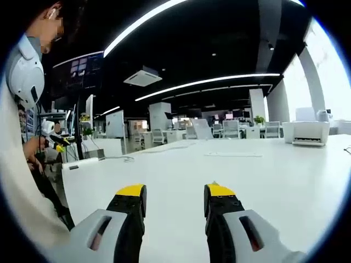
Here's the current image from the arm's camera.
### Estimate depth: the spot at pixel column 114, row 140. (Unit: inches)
Close to 75.4 inches.

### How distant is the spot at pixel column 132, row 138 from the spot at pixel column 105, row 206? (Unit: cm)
~492.3 centimetres

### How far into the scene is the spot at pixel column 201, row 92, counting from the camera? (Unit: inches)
Around 192.2 inches.

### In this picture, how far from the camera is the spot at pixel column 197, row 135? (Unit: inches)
Roughly 56.7 inches from the viewpoint.

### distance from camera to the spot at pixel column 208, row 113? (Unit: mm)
Looks like 5240 millimetres.

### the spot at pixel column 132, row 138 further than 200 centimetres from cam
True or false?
True.

